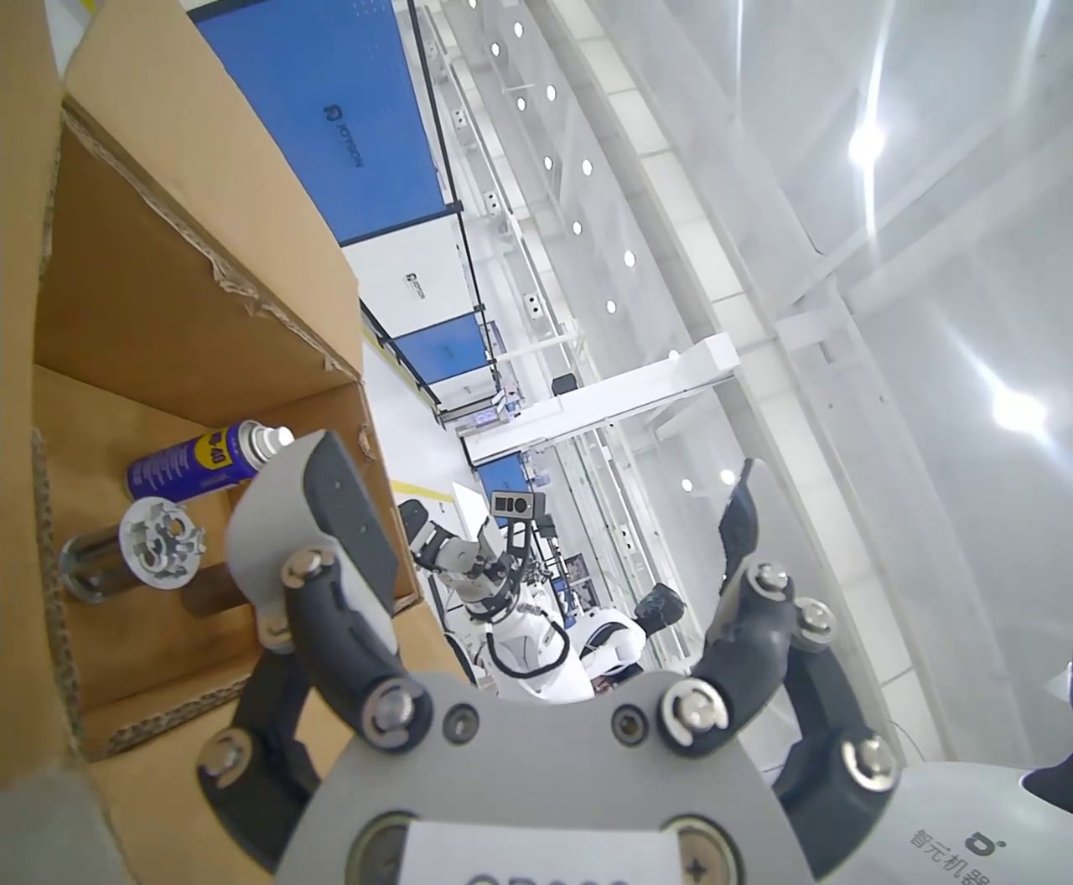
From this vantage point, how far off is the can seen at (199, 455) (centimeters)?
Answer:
28.4
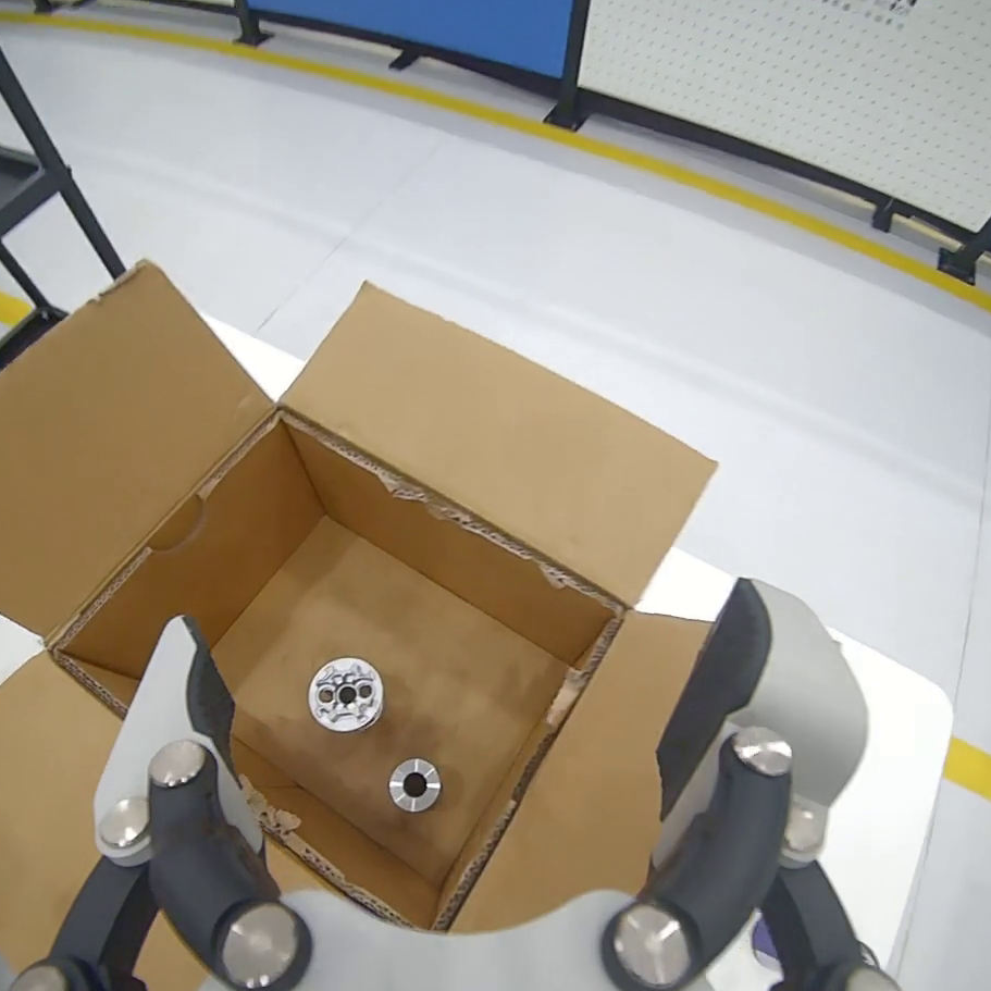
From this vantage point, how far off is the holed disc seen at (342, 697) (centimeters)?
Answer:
41.5
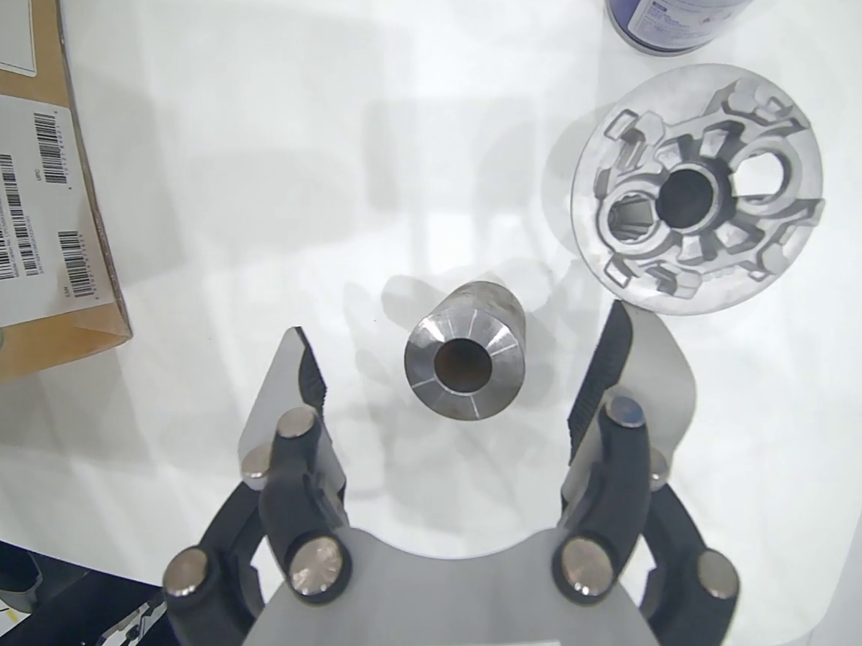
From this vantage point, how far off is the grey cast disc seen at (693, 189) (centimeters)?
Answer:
8.9
